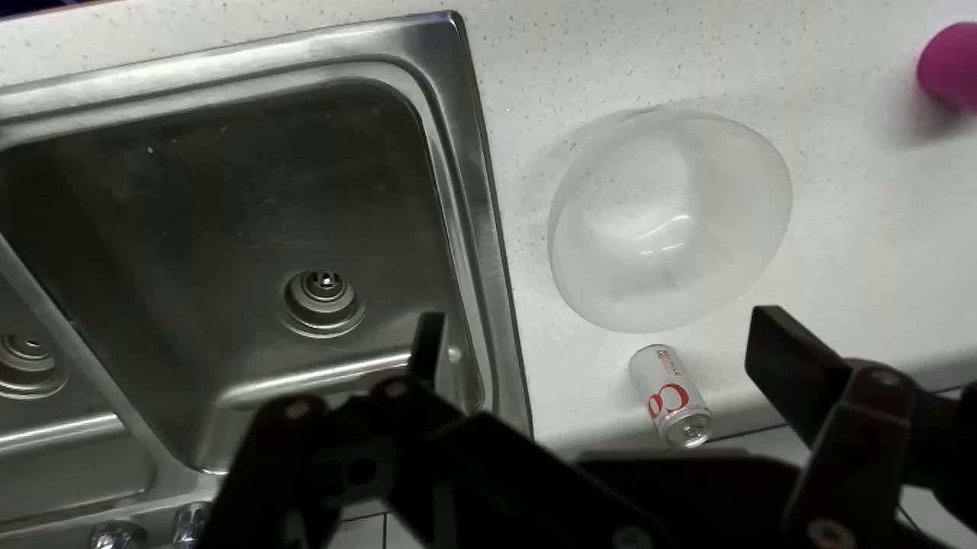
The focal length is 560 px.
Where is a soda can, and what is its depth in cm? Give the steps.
Position in the image: (667, 393)
Endpoints: (647, 410), (693, 384)
Span in pixels = √((693 − 647)² + (410 − 384)²) = 53 px
Real span ≈ 5.6 cm
Depth = focal length × real span ÷ span in pixels = 560 × 5.6 ÷ 53 = 59.2 cm
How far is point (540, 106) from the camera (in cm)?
46.2
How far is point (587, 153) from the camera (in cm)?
49.2
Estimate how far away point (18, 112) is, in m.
0.409
